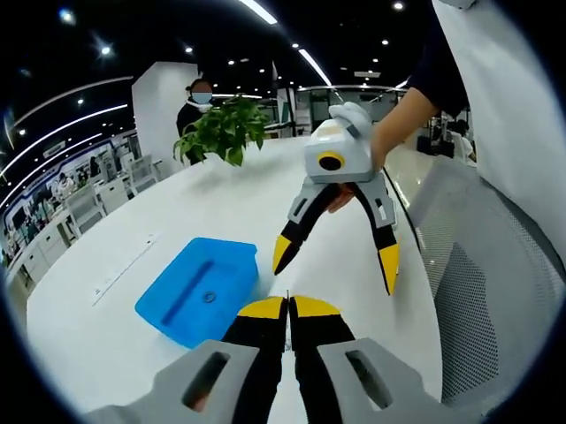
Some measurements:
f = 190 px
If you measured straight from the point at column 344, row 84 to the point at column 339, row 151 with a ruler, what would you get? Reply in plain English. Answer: approx 632.7 centimetres
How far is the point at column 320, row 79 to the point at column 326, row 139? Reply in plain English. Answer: They're about 606.3 centimetres apart.
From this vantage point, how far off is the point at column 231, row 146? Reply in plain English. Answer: Around 64.0 centimetres.
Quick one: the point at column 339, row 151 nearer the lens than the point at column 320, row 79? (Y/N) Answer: Y.
